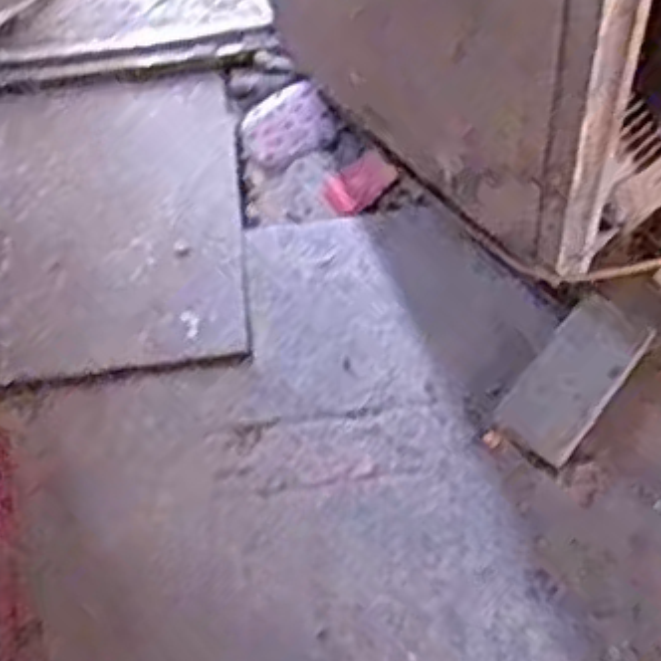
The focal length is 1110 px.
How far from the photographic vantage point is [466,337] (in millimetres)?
1593

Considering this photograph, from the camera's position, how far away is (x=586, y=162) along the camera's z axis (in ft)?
4.060

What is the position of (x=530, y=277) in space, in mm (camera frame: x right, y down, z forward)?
(288, -75, 1575)

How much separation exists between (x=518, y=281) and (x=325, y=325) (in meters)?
0.288

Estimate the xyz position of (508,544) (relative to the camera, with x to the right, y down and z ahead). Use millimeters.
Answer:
(245, 293, 1494)

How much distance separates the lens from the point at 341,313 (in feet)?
5.381

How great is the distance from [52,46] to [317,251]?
1.841 feet

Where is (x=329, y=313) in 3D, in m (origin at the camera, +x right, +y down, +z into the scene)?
(0.002, -0.024, 1.643)

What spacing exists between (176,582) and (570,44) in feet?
2.974

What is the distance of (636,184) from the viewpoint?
152.1cm

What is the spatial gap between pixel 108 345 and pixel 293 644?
50.5 centimetres

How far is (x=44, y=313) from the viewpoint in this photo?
1.681 meters

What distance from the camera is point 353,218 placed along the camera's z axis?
5.590 feet

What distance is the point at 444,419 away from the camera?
1.567 metres

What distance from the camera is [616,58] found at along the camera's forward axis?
108.3 centimetres

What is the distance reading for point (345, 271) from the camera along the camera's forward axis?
166.3 centimetres

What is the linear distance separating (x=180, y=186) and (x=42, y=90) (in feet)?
0.901

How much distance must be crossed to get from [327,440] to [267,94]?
573 millimetres
